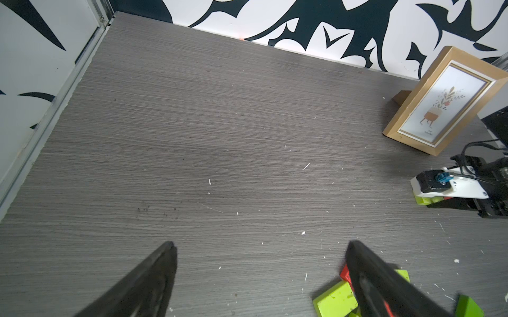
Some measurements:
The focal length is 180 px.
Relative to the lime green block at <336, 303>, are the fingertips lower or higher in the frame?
Higher
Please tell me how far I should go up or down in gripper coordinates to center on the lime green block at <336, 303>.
20.3 cm down
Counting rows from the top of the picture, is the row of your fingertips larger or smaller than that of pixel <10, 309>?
Smaller
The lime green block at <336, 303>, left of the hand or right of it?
Right
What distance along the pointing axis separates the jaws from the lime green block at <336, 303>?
7.1 cm
